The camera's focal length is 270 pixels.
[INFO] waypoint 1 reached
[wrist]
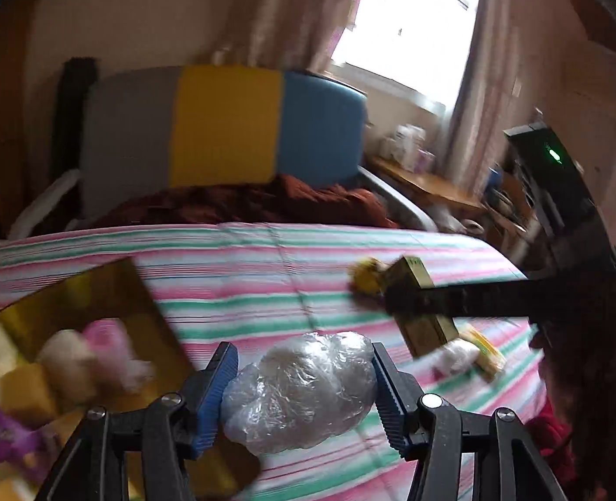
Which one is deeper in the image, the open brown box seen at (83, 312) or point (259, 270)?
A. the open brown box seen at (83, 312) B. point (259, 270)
B.

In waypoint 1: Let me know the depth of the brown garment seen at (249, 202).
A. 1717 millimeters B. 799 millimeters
B.

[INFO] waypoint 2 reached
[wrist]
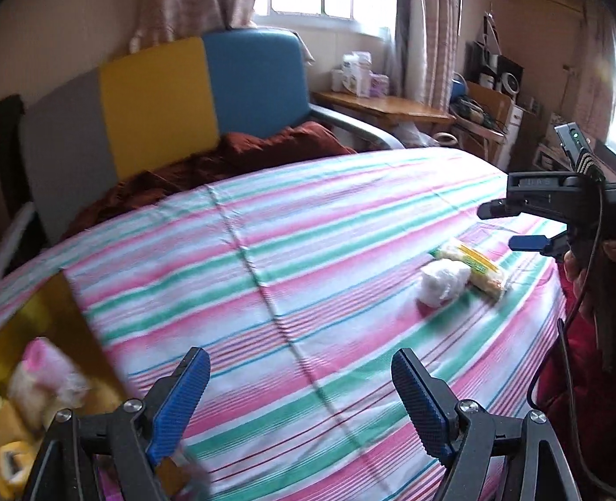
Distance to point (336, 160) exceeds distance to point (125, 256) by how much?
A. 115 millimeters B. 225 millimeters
B.

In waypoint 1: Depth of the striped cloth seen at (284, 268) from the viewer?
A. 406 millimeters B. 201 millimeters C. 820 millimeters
A.

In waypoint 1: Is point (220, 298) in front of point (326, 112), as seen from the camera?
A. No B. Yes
B.

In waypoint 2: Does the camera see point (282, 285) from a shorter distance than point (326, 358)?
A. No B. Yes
A.

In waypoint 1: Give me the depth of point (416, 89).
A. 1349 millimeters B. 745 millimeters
A.

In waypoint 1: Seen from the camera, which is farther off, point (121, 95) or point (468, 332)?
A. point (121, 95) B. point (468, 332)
A.

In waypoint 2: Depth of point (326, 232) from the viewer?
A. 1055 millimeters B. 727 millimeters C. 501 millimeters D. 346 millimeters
D.

